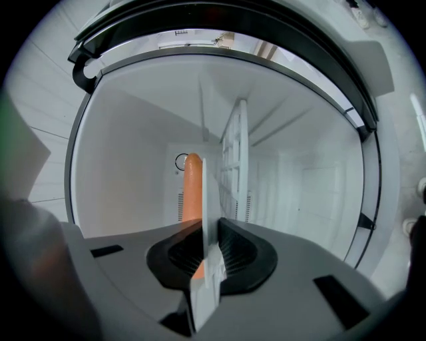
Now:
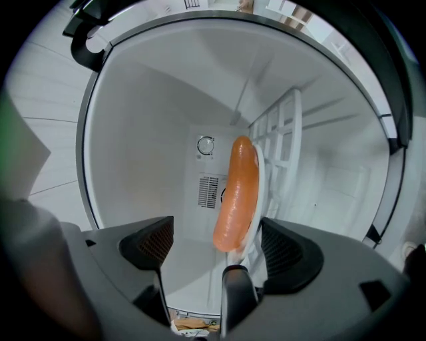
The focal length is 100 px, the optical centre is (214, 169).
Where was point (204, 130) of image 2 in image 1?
[181, 148]
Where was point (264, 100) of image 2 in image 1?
[222, 115]
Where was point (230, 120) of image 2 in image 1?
[202, 137]
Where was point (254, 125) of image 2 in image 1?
[223, 139]
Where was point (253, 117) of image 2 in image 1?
[220, 132]
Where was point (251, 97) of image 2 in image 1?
[210, 114]
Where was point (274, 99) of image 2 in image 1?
[229, 113]
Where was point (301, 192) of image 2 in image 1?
[281, 198]
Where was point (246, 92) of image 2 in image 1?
[205, 110]
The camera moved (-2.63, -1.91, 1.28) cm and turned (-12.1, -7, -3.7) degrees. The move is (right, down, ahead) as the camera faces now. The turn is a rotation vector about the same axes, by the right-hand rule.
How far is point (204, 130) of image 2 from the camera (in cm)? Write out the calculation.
In image 1: (181, 148)
Lens distortion: small
Without the rotation = (181, 148) rotated by (12.1, 7, 3.7) degrees = (194, 124)
Parallax in x = 194 - 204 = -10 px
Pixels from centre = 194 - 214 = -20 px
Depth = (focal length · move right - pixels from centre · move ahead) / parallax = (100 · (-2.63) - (-20) · 1.28) / (-10) = (-263 - (-25.6)) / (-10) = -237.4 / (-10) = 23.7 cm
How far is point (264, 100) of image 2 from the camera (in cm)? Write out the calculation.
In image 1: (222, 115)
Lens distortion: too large to triangulate
Estimated depth ≈ 9.4 cm
